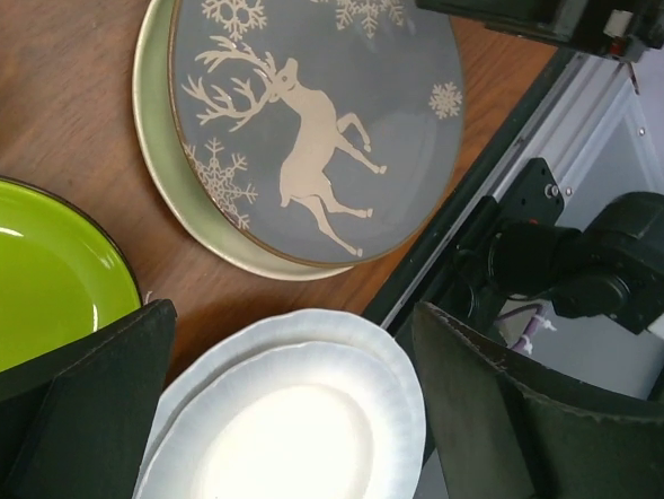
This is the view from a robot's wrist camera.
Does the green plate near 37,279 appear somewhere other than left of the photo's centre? no
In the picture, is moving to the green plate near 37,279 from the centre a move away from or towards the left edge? towards
